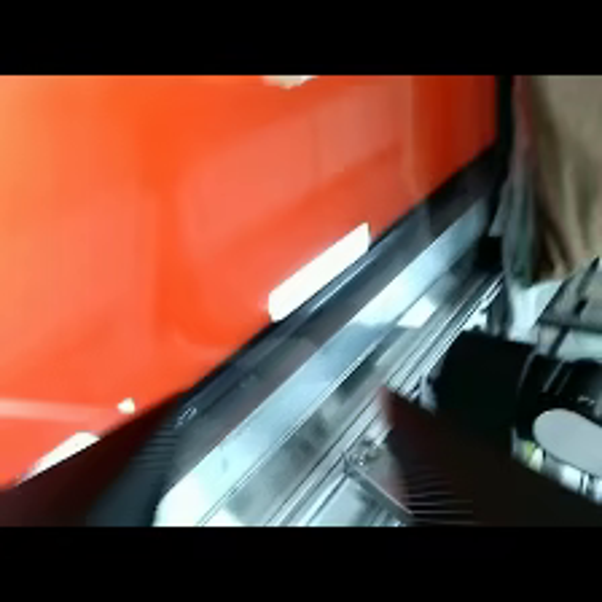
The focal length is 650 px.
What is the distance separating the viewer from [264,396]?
1.346 ft

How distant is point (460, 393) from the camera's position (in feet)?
1.894

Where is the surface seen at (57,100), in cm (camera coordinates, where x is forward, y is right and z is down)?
(26.2, -9.1, -8.6)

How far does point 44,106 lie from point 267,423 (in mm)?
235

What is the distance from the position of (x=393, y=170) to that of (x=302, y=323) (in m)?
0.154

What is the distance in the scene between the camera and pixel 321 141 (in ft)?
1.378

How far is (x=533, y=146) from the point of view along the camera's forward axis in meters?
0.605

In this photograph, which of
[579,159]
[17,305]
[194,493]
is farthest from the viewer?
[579,159]

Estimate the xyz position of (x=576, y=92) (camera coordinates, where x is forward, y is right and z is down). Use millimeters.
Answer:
(569, 261, -193)

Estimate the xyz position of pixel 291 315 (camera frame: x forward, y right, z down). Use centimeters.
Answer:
(43.7, 0.8, 0.3)

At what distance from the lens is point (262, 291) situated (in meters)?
0.403

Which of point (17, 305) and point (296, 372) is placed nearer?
point (17, 305)

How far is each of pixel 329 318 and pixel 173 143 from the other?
0.195 m

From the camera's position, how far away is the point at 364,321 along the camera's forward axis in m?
0.498

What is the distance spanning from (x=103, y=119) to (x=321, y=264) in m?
0.208

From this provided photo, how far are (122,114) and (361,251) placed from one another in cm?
24.9

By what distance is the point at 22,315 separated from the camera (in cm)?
26.8

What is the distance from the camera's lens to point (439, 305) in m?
0.611

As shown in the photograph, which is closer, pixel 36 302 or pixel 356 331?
pixel 36 302

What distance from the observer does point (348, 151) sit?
0.450 meters

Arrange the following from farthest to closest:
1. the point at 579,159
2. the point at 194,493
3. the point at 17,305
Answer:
the point at 579,159 → the point at 194,493 → the point at 17,305

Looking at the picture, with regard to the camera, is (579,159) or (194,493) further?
(579,159)

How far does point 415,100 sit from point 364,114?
0.077 metres
